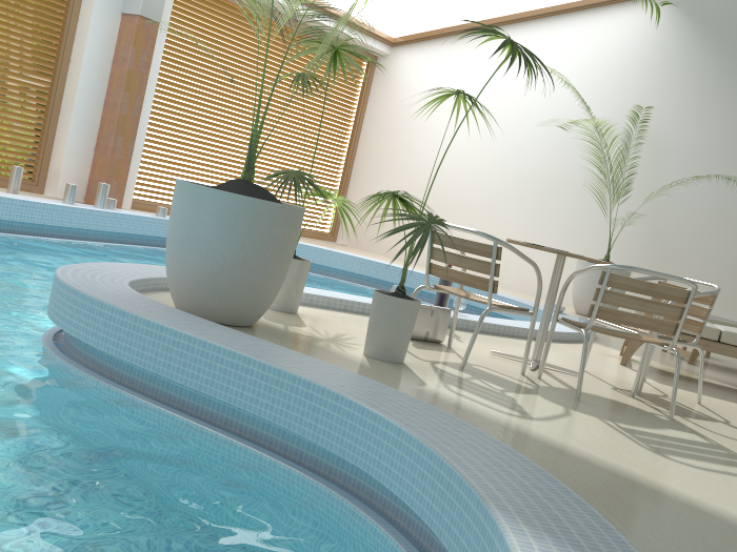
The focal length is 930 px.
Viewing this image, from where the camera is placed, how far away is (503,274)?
13.1 meters

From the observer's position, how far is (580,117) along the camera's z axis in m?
12.6

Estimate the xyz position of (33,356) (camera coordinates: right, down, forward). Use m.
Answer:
(-1.49, 0.36, 4.18)

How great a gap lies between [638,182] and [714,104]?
4.33 feet

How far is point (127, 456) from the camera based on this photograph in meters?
3.12

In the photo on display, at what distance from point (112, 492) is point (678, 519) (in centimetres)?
173

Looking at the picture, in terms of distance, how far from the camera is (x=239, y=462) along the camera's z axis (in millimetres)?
3332

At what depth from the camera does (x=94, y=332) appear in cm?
405

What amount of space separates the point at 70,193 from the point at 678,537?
7577mm

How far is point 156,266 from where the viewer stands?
5689 mm

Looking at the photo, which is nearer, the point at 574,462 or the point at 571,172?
the point at 574,462

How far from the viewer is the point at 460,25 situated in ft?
44.9

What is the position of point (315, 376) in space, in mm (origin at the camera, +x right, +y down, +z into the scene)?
(-194, 370, 3422)

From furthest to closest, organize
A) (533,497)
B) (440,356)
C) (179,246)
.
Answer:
1. (440,356)
2. (179,246)
3. (533,497)

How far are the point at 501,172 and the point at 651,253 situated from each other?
2497 millimetres

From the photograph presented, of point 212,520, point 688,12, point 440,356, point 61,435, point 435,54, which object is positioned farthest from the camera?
point 435,54

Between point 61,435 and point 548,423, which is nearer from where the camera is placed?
point 61,435

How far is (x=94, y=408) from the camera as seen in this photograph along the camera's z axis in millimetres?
3595

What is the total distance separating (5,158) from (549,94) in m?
7.06

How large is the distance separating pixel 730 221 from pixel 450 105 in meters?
4.47

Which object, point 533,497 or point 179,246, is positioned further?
point 179,246

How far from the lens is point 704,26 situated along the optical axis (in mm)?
11694

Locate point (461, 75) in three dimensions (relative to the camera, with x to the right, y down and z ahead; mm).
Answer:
(1374, -2960, 13751)
